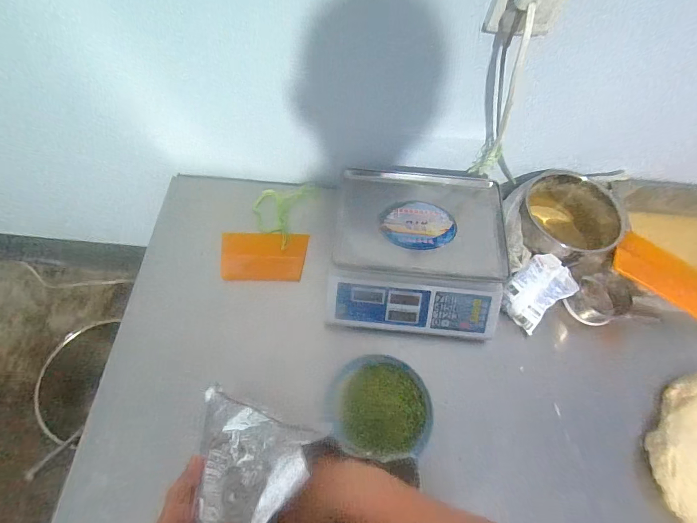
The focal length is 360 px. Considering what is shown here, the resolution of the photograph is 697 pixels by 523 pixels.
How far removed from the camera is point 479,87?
0.612 meters

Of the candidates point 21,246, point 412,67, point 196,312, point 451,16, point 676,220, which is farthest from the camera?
point 21,246

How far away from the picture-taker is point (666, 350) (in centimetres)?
70.5

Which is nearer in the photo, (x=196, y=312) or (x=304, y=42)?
(x=304, y=42)

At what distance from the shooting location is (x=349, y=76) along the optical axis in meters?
0.661

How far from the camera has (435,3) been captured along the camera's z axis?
52.8 cm

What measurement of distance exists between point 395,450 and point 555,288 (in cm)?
44.7

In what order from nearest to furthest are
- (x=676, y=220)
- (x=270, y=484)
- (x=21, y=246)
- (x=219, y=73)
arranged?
(x=270, y=484) < (x=219, y=73) < (x=676, y=220) < (x=21, y=246)

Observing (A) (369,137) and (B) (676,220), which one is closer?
(A) (369,137)

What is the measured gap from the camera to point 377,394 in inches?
25.79

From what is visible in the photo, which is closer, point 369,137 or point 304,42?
point 304,42

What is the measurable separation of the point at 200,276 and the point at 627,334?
2.987ft

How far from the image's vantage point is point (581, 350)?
74.4 centimetres

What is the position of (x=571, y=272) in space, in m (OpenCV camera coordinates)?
(0.456, 0.022, 0.727)

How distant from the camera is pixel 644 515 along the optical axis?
620 mm

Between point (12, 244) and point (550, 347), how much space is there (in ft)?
6.917

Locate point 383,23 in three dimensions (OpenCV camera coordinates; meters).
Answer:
(0.057, -0.387, 0.578)

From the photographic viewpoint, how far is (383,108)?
690 mm

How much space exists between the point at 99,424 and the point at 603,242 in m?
1.088

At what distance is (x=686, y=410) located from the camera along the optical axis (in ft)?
2.149

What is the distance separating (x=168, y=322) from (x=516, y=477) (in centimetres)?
73.6

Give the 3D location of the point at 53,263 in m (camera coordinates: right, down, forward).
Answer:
(-1.367, 0.007, 1.651)

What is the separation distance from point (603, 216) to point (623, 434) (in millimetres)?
441
